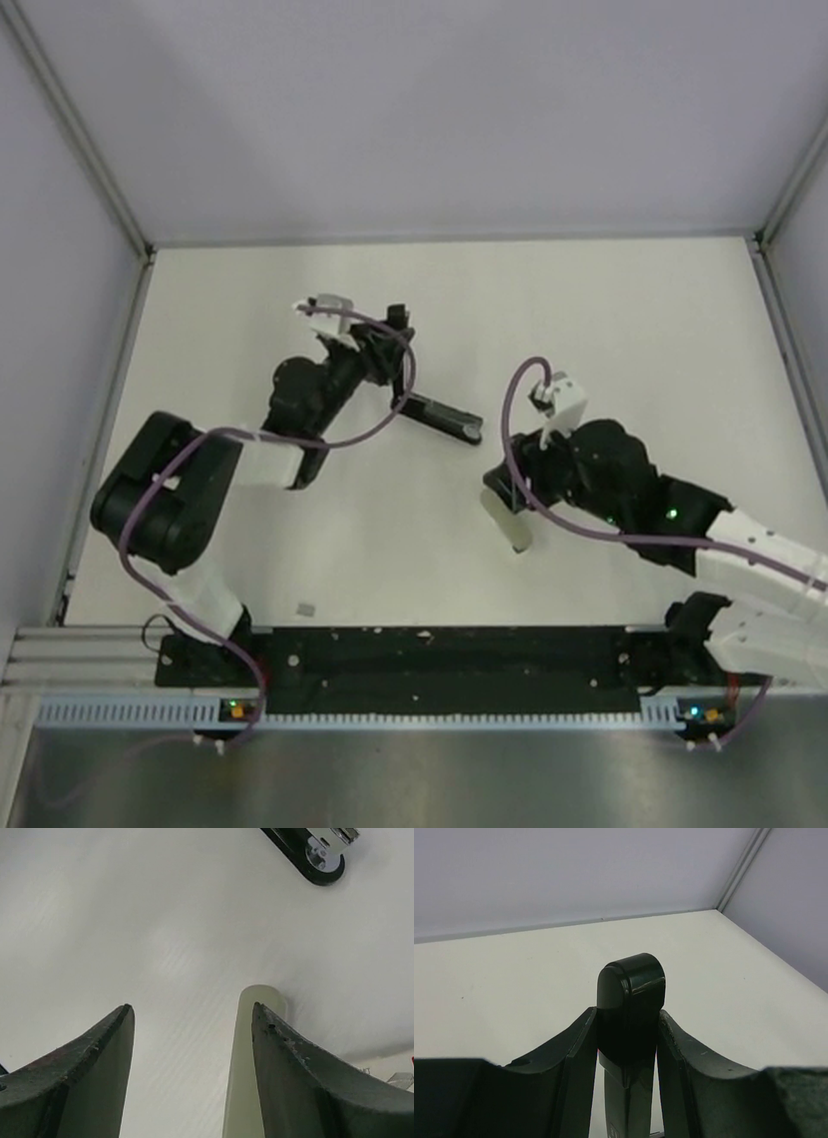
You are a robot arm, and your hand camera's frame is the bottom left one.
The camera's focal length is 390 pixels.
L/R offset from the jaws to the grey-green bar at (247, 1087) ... right: 0.030 meters
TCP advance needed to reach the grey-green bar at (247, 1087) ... 0.010 meters
